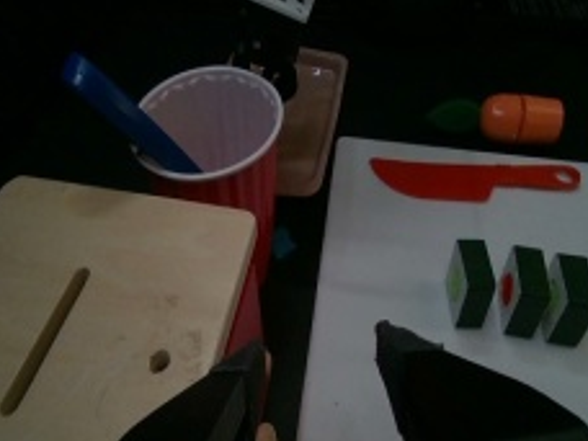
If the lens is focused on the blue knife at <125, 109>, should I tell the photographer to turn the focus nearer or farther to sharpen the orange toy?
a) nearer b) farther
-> b) farther
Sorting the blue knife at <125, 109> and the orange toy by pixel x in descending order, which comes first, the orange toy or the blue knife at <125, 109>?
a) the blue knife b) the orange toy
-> b) the orange toy
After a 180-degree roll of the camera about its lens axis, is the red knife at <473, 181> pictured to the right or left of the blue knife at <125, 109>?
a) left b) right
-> a) left
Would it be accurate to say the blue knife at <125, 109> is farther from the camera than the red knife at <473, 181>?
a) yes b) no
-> b) no
